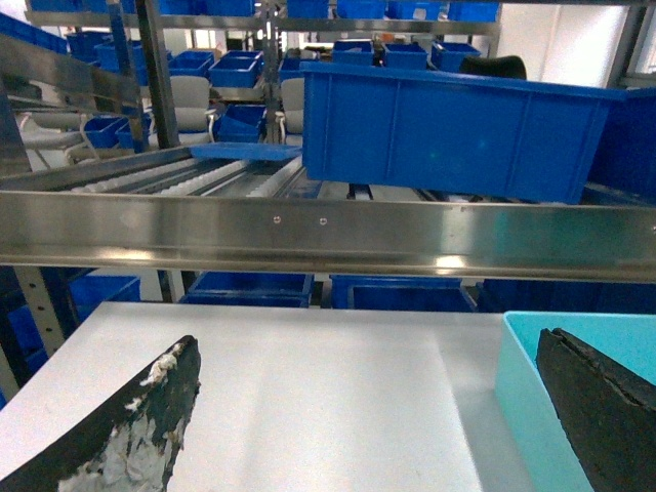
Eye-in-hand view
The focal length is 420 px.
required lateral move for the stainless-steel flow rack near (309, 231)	Left.
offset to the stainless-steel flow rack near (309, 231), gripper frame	0.041 m to the left, 0.158 m down and 0.369 m forward.
